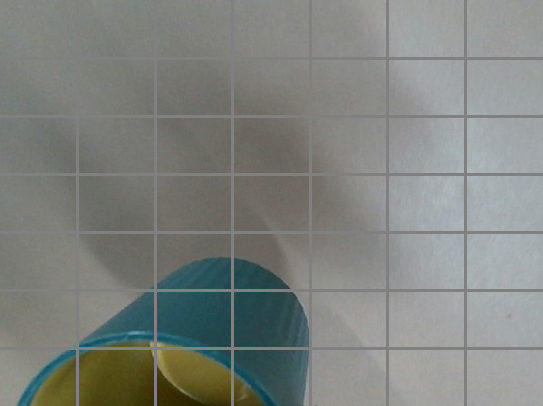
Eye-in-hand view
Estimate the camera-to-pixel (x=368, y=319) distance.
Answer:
10.2 inches
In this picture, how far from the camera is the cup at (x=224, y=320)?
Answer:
6.0 inches
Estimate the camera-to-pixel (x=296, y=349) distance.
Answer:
7.1 inches
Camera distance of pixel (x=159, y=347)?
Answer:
9.1 inches
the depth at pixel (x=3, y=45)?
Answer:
10.8 inches
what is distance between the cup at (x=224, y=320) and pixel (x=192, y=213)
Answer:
4.8 inches
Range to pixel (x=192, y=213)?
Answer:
10.6 inches
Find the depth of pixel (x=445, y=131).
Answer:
9.3 inches
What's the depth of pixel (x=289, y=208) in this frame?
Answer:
10.2 inches
